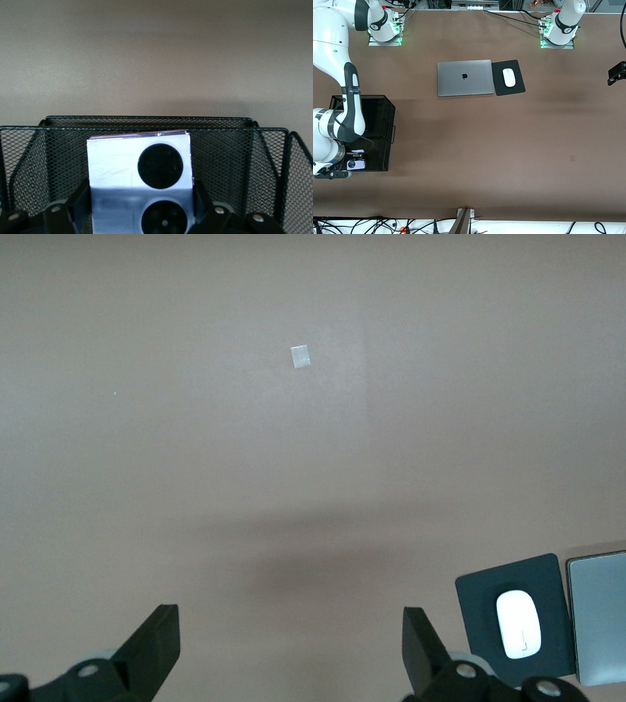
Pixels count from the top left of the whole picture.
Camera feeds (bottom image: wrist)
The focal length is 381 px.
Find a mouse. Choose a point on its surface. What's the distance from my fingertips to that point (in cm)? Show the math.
Where the fingertips would meet: at (292, 615), depth ≈ 16.4 cm
Mouse: at (520, 624), depth ≈ 57.3 cm
Forward = object depth - fingertip depth = 57.3 - 16.4 = 40.9 cm
Right of the fingertips ≈ 32.1 cm
Down from the fingertips ≈ 16.9 cm
Distance = √(forward² + right² + down²) = √(40.9² + 32.1² + 16.9²) = 54.7 cm
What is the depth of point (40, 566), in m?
0.587
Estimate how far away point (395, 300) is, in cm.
53.9
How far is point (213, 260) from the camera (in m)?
0.533
